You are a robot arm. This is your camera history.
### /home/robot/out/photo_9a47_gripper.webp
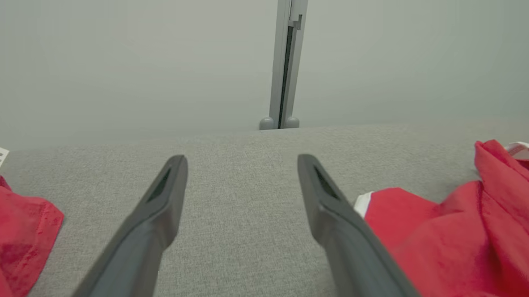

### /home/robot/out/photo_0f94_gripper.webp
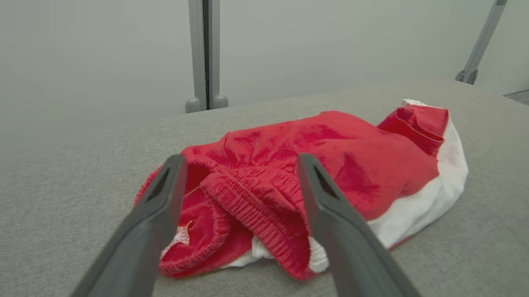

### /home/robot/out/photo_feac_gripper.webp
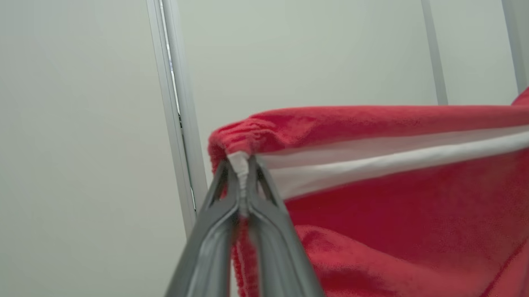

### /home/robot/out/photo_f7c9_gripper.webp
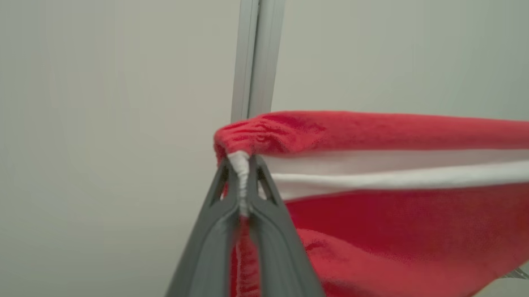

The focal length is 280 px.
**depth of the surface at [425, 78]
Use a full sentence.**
The camera sees the surface at [425, 78] at a depth of 0.640 m.

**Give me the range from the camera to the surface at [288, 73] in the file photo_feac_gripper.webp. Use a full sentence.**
From the lens, the surface at [288, 73] in the file photo_feac_gripper.webp is about 0.809 m away.

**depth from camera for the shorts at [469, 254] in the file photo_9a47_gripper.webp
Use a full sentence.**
The range from the camera to the shorts at [469, 254] in the file photo_9a47_gripper.webp is 0.182 m.

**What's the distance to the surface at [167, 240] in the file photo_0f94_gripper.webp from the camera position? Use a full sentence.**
Along the camera's viewing axis, the surface at [167, 240] in the file photo_0f94_gripper.webp is 0.080 m out.

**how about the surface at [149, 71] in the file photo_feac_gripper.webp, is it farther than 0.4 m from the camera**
Yes.

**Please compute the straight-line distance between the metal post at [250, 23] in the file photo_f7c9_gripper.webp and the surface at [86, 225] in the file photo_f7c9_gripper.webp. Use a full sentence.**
The real-world distance between the metal post at [250, 23] in the file photo_f7c9_gripper.webp and the surface at [86, 225] in the file photo_f7c9_gripper.webp is approximately 0.420 m.

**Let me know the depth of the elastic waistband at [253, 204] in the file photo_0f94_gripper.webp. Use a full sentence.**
The elastic waistband at [253, 204] in the file photo_0f94_gripper.webp sits 0.164 m from the camera.

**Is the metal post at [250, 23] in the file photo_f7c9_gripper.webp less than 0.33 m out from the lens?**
No.

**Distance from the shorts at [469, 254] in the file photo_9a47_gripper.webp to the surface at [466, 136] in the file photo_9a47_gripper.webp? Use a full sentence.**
Measured in 3D, the distance from the surface at [466, 136] in the file photo_9a47_gripper.webp to the shorts at [469, 254] in the file photo_9a47_gripper.webp is 0.353 m.

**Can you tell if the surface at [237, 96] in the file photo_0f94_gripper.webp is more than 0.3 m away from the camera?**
Yes.

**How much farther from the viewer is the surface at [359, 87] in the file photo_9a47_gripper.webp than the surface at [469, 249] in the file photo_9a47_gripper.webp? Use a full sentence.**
Depth-wise, the surface at [359, 87] in the file photo_9a47_gripper.webp exceeds the surface at [469, 249] in the file photo_9a47_gripper.webp by 0.616 m.

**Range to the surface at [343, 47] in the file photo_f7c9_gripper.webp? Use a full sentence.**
Seen from the camera, the surface at [343, 47] in the file photo_f7c9_gripper.webp lies at a depth of 0.521 m.

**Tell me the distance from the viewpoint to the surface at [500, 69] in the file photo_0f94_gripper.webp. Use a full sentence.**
Relative to the camera, the surface at [500, 69] in the file photo_0f94_gripper.webp sits at a depth of 1.156 m.

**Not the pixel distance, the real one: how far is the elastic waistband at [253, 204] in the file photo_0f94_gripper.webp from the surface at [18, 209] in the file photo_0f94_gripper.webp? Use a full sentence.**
A string stretched from the elastic waistband at [253, 204] in the file photo_0f94_gripper.webp to the surface at [18, 209] in the file photo_0f94_gripper.webp would measure 0.208 m.

